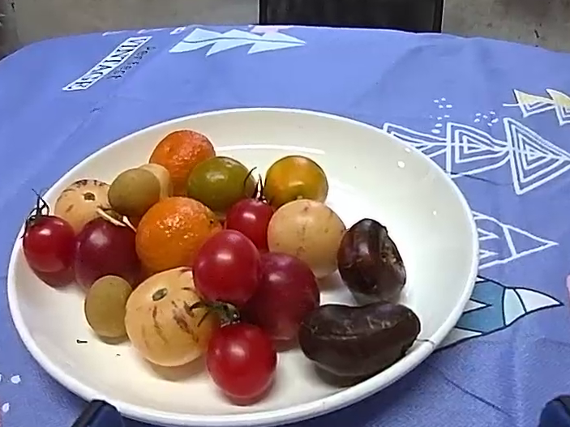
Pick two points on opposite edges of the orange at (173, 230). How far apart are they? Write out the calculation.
Real size ≈ 4.2 cm
Edges: (145, 267), (197, 201)
Apparent size = √((197 − 145)² + (267 − 201)²) = 84 px
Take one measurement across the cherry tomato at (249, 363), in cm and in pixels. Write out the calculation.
Real size ≈ 2.9 cm
Edges: (206, 363), (276, 363)
Apparent size = 276 − 206 = 70 px
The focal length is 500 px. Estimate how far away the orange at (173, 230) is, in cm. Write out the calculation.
Depth = focal length × real size / apparent size = 500 × 4.2 / 84 = 25.0 cm
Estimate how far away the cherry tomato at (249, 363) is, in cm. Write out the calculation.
Depth = focal length × real size / apparent size = 500 × 2.9 / 70 = 20.7 cm
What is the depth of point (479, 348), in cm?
23.7
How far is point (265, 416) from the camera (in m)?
0.170
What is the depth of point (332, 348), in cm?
19.5
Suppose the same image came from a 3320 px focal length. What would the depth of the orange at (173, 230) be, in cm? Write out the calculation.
Depth = focal length × real size / apparent size = 3320 × 4.2 / 84 = 166.0 cm
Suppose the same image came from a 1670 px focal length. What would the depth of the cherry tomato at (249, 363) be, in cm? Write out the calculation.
Depth = focal length × real size / apparent size = 1670 × 2.9 / 70 = 69.2 cm
